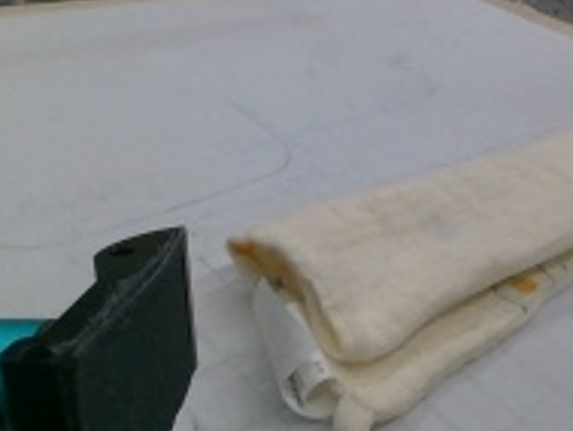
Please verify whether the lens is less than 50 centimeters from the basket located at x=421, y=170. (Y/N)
The camera can't see the basket from here.
Let me know the depth of the towel located at x=495, y=238.
~24.2 centimeters
